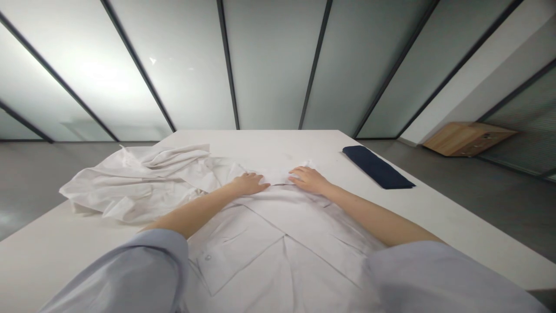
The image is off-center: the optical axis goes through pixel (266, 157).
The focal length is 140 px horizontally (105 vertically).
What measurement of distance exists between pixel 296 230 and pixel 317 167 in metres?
0.324

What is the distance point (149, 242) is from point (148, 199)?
0.739 feet

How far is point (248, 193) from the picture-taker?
1.228 feet

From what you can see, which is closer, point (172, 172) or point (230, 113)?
point (172, 172)

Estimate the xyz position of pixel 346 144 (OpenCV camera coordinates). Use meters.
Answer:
(0.485, -0.106, 0.816)

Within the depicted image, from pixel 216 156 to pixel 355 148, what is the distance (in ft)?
2.332

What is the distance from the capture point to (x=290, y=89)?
5.763 ft

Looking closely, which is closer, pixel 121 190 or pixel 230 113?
pixel 121 190

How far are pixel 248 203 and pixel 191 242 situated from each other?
0.169 m

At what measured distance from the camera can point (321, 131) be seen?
1010 millimetres

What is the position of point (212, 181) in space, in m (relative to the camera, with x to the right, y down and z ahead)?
(-0.190, 0.111, 0.476)

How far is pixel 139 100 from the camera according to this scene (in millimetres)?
1845

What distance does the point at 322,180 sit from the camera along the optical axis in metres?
0.386

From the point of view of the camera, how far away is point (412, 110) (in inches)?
86.00

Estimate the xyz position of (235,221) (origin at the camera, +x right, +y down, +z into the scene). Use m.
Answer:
(-0.081, 0.223, 0.355)

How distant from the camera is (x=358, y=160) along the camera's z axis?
2.077ft

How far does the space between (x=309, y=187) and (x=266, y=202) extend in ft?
0.464

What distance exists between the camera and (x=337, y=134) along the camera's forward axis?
97.8 centimetres

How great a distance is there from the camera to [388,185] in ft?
1.635

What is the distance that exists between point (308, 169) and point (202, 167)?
1.235ft
